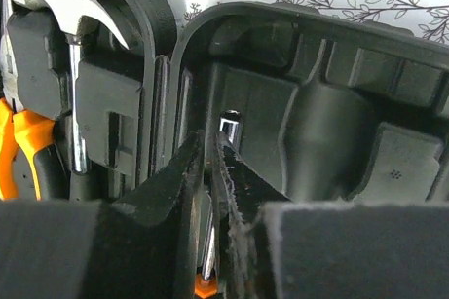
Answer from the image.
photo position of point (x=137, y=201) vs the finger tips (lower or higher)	lower
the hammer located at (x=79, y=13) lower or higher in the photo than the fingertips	higher
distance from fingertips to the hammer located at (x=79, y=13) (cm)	8.1
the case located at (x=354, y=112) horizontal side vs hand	right
